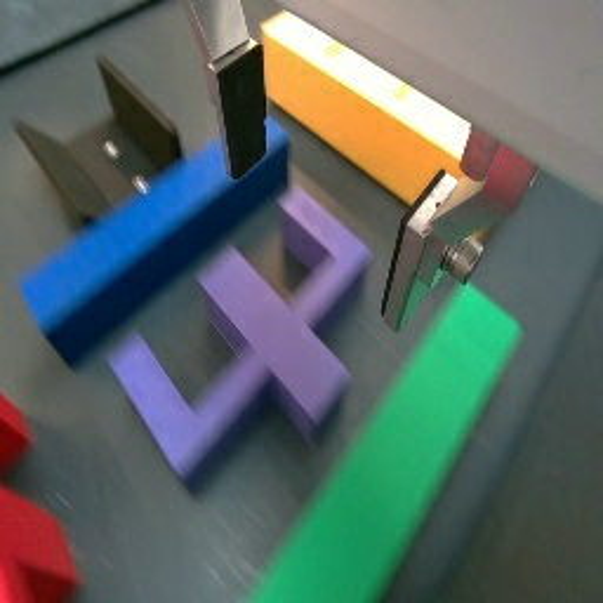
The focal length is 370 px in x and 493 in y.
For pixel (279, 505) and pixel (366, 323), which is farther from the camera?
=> Pixel (366, 323)
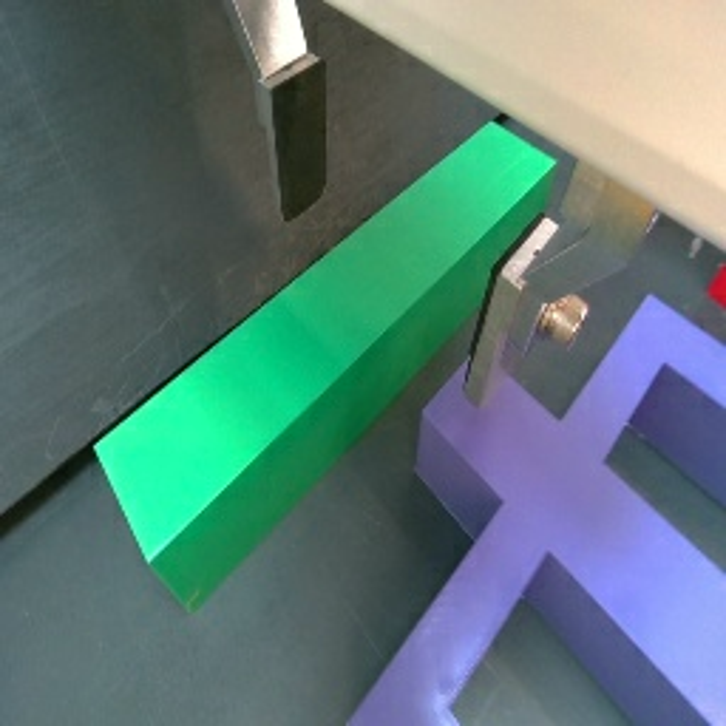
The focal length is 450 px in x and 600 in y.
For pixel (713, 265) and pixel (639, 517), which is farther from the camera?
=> Pixel (713, 265)
